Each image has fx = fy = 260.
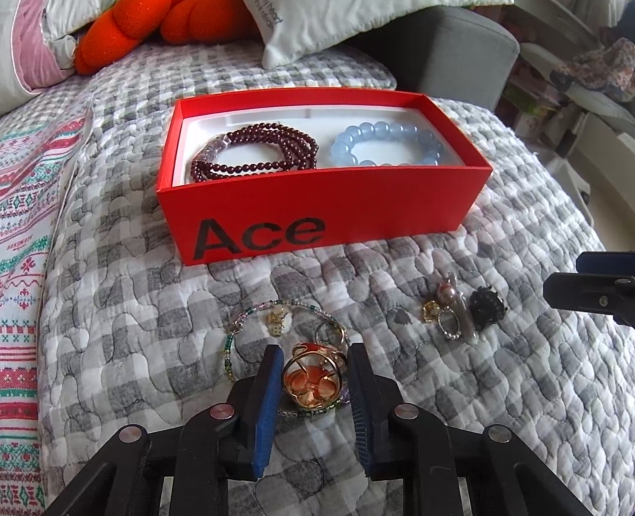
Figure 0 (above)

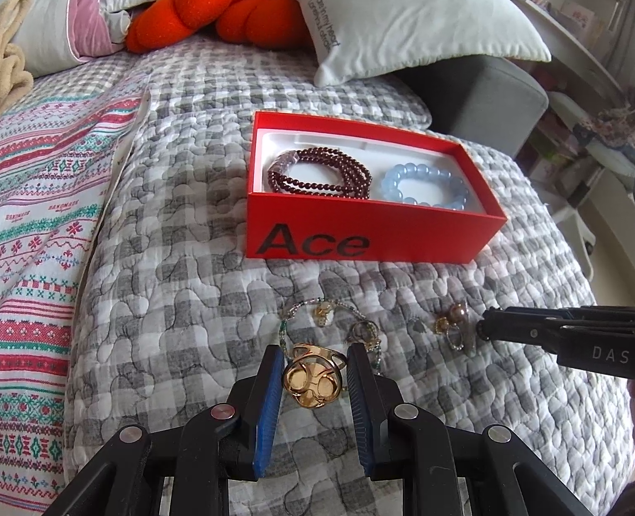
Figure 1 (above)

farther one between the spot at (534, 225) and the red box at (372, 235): spot at (534, 225)
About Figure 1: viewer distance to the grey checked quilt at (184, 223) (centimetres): 20.7
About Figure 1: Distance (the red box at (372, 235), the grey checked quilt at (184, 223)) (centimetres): 13.1
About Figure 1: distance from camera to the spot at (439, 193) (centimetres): 22.6
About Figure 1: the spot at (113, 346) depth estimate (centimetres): 15.0
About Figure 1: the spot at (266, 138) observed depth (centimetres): 21.4
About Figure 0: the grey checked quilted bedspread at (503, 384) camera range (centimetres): 13.6
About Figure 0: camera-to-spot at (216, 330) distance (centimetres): 14.3
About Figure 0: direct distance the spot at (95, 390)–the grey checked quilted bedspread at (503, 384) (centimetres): 21.6
